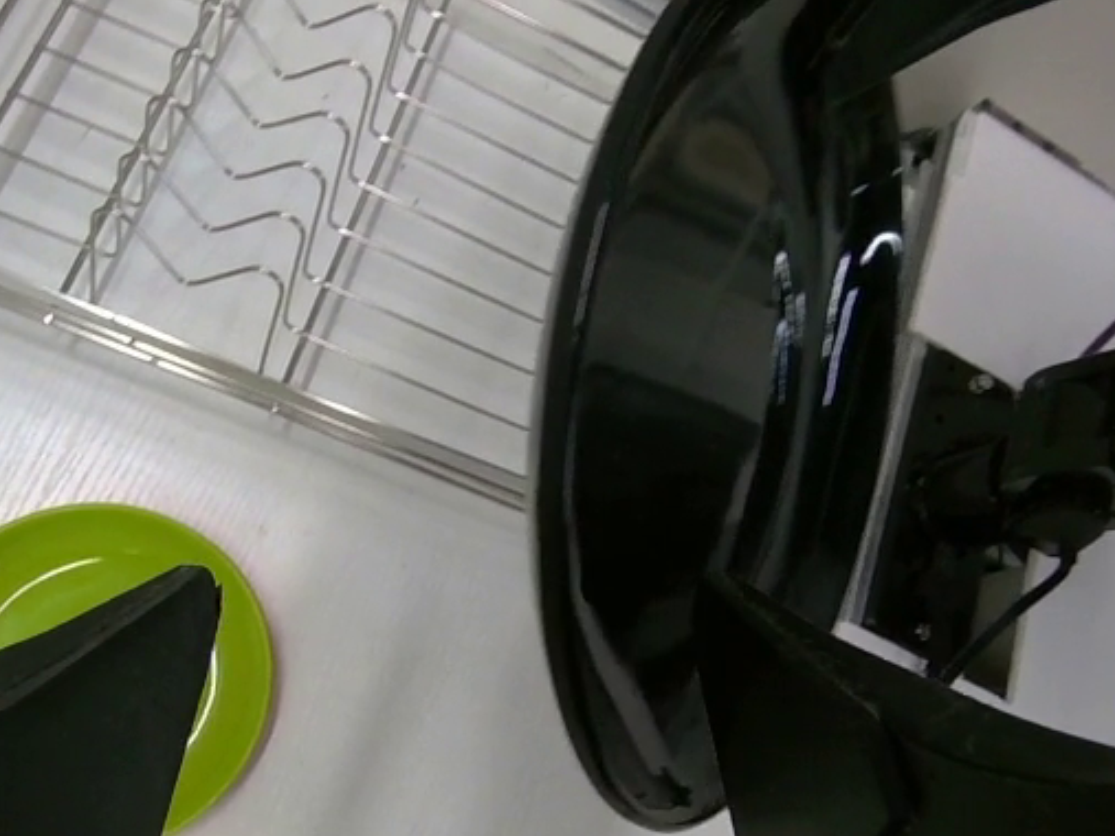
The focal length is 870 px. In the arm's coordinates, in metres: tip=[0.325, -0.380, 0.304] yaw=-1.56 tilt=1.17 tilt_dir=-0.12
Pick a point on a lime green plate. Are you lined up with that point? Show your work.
Lime green plate: pixel (36, 573)
Spot straight below the gripper: (449, 589)
Error right in the picture: about -0.116 m
Error up in the picture: about 0.042 m
Picture right, in the arm's axes = (cos(yaw), sin(yaw)) = (cos(-1.56), sin(-1.56)) = (0.011, -1.000)
Picture up, in the arm's axes = (-sin(yaw), cos(yaw)) = (1.000, 0.011)
Move = error right * picture right + error up * picture up = -0.116 * (0.011, -1.000) + 0.042 * (1.000, 0.011) = (0.041, 0.116) m
Target = tip + move = (0.325, -0.380) + (0.041, 0.116) = (0.366, -0.264) m
Length of the move = sqrt(0.041^2 + 0.116^2) = 0.123 m
Lined up (within 0.02 m)? 0.123 >= 0.02, so no
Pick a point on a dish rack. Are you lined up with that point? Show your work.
Dish rack: pixel (280, 177)
Spot straight below the gripper: (449, 589)
Error right in the picture: about -0.023 m
Error up in the picture: about 0.259 m
Picture right, in the arm's axes = (cos(yaw), sin(yaw)) = (cos(-1.56), sin(-1.56)) = (0.011, -1.000)
Picture up, in the arm's axes = (-sin(yaw), cos(yaw)) = (1.000, 0.011)
Move = error right * picture right + error up * picture up = -0.023 * (0.011, -1.000) + 0.259 * (1.000, 0.011) = (0.259, 0.026) m
Target = tip + move = (0.325, -0.380) + (0.259, 0.026) = (0.584, -0.354) m
Length of the move = sqrt(0.259^2 + 0.026^2) = 0.260 m
Lined up (within 0.02 m)? 0.260 >= 0.02, so no
